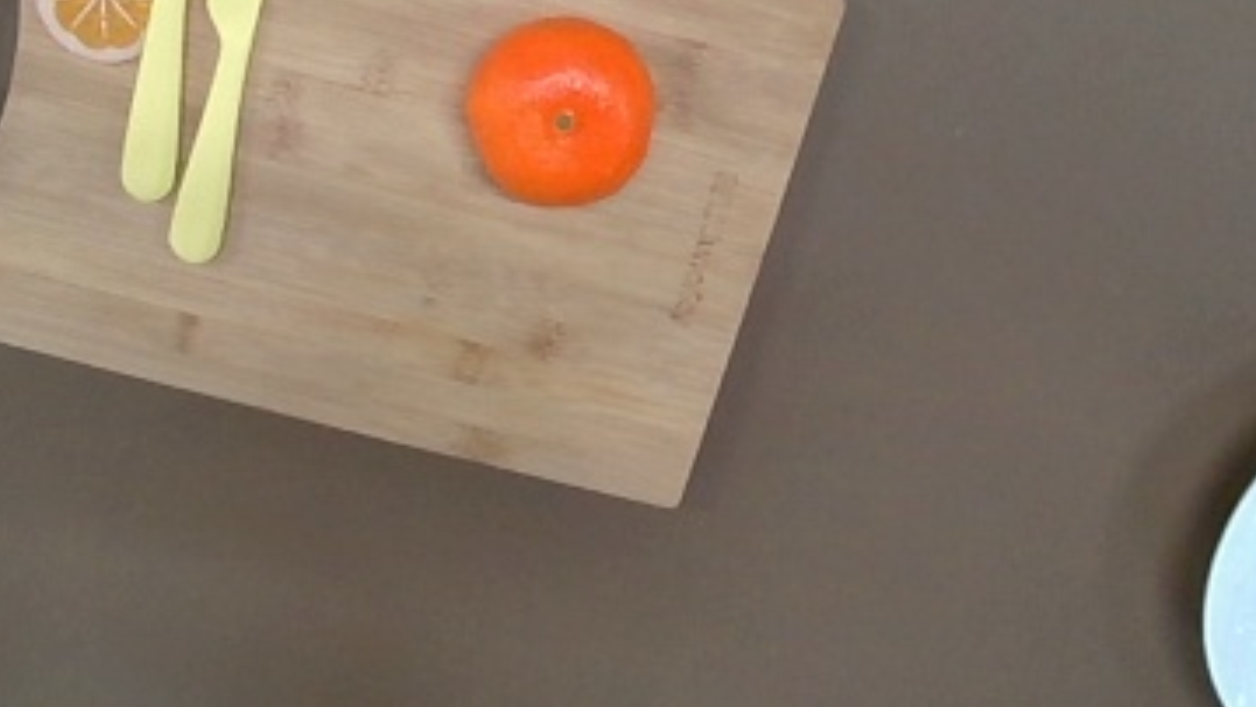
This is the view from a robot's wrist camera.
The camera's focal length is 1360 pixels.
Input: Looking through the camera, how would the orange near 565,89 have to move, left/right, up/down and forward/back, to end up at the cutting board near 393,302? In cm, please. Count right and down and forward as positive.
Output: (-7.0, 8.2, 8.2)
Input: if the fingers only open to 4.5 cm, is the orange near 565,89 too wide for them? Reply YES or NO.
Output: YES
